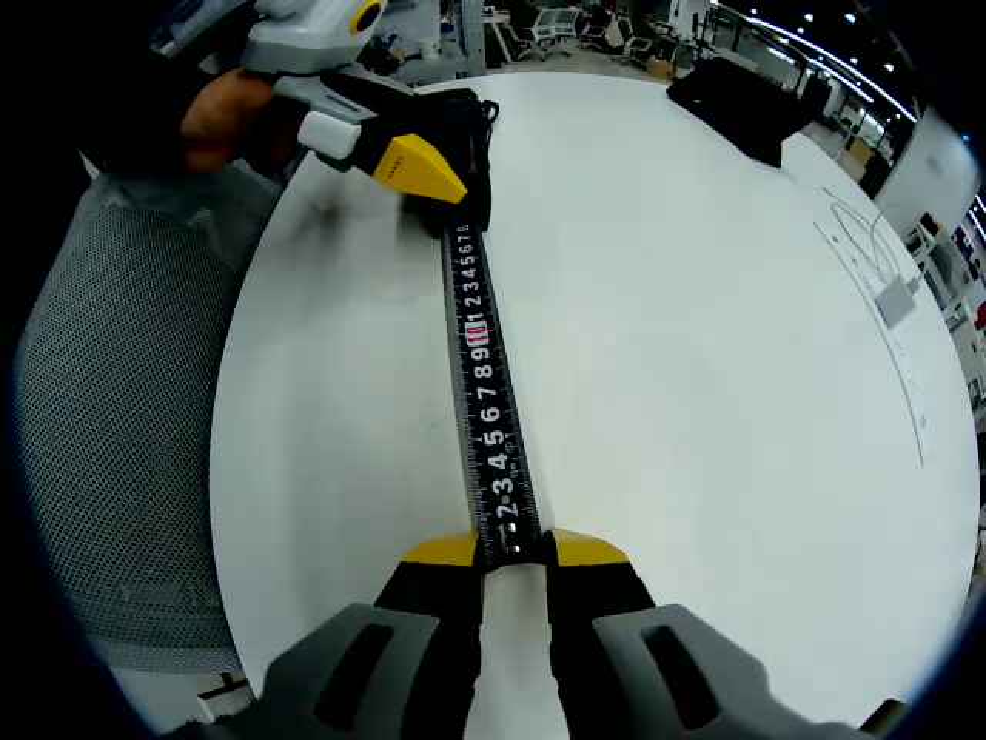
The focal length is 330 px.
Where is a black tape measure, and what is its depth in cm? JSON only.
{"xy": [490, 440], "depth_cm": 13.0}
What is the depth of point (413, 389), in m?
0.154
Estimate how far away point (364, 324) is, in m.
0.170
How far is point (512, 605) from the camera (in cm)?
11.3
